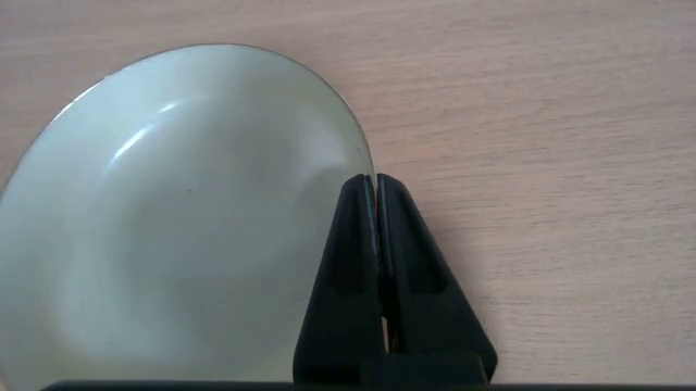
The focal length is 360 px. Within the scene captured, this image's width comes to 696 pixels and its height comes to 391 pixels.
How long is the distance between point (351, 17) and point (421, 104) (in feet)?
0.213

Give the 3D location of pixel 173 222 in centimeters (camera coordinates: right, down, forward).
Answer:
(-7.9, 1.3, 16.2)

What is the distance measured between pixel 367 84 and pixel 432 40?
39mm

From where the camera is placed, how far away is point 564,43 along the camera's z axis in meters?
0.159

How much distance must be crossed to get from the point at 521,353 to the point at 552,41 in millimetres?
135

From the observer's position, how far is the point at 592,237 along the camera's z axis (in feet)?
0.431

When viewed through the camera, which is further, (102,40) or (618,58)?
(102,40)

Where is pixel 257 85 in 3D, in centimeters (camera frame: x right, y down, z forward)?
(-4.0, -5.0, 16.1)

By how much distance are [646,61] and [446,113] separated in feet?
0.287

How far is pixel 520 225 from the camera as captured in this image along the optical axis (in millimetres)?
136

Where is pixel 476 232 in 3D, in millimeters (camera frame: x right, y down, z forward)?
(51, 15, 138)

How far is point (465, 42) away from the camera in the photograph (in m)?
0.167

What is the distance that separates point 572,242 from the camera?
132mm

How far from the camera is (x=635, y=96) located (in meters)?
0.147

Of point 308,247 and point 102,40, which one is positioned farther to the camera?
point 102,40

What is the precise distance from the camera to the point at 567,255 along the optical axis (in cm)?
13.0

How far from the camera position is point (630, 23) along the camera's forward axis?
15.8cm

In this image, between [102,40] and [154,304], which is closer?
[154,304]

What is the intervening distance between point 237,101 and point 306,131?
0.038 meters

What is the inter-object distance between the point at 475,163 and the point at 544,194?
0.029 meters

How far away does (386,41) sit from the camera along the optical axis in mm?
175
